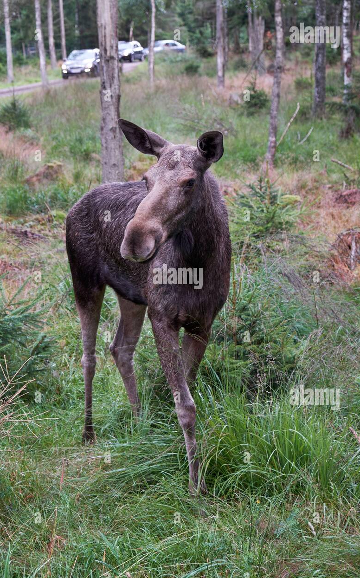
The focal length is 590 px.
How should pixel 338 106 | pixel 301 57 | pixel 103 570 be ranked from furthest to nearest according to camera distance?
pixel 301 57 > pixel 338 106 > pixel 103 570

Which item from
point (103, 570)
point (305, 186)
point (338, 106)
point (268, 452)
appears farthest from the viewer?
point (338, 106)

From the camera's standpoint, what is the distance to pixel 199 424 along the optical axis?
4352 mm

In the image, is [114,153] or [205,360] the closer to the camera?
[205,360]

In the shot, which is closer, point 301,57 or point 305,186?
point 305,186

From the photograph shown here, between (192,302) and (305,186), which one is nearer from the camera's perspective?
(192,302)

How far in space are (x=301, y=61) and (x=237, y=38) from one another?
32.3 feet

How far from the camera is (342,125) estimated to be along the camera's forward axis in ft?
57.2

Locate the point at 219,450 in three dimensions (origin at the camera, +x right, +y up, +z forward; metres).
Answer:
(0.27, -1.13, 4.12)

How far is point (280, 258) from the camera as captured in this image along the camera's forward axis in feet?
21.2

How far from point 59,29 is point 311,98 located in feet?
119

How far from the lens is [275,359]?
16.2 feet

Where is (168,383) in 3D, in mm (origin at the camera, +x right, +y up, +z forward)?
(-80, -667, 4165)

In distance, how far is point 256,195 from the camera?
8308 millimetres

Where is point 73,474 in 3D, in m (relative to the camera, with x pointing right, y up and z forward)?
(-0.77, -1.34, 4.25)

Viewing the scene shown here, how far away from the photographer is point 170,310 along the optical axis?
13.4 ft

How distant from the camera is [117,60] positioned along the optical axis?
898 centimetres

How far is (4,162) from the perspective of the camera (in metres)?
12.9

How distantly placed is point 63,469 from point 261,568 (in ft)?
4.79

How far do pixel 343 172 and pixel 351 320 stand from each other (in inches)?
278

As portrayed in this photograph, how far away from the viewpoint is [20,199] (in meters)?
10.8

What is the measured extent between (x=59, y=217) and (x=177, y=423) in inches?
237

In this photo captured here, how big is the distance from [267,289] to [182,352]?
5.71 ft
